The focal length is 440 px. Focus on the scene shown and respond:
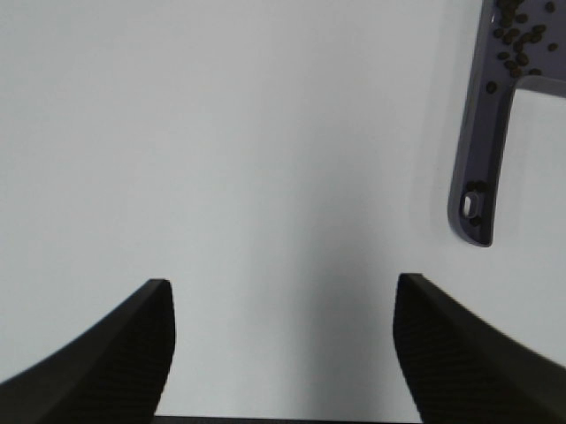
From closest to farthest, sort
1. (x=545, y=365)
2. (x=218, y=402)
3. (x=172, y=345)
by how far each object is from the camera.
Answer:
(x=545, y=365)
(x=172, y=345)
(x=218, y=402)

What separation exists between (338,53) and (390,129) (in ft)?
0.286

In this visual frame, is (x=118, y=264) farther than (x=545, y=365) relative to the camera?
Yes

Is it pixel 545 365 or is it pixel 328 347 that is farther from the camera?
pixel 328 347

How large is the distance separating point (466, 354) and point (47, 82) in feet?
1.424

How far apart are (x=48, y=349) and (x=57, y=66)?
25.3 centimetres

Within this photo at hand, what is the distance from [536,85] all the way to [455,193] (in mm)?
128

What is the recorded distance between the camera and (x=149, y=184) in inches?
15.58

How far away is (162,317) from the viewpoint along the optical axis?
0.109 metres

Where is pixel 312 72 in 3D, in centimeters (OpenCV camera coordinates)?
(2.9, -11.2, 40.9)

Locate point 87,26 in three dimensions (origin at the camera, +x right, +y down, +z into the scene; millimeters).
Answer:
(-183, -156, 415)

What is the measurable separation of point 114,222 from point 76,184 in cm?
5.0

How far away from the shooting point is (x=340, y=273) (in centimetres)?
38.2

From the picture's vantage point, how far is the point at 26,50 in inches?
16.26

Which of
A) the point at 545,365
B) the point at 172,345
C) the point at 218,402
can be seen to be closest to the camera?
the point at 545,365

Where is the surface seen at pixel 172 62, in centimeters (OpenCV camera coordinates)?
(-10.2, -12.2, 41.1)

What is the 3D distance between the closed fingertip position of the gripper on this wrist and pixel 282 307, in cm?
26.5

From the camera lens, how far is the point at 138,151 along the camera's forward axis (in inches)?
15.75

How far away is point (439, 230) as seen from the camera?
0.387m

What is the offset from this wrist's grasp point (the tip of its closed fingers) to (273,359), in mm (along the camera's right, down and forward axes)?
(-6, 108, 247)

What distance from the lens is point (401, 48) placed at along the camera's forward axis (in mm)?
412

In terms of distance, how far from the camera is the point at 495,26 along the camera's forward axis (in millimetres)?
406

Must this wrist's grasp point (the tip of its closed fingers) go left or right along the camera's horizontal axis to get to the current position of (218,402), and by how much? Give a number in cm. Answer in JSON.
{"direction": "left", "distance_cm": 5.1}

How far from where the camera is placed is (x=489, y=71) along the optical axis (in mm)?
400

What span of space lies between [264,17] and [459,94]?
19.6 cm

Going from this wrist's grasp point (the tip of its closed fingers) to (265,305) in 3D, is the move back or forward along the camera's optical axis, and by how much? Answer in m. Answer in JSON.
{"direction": "forward", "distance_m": 0.257}

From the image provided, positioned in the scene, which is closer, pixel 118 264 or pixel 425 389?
pixel 425 389
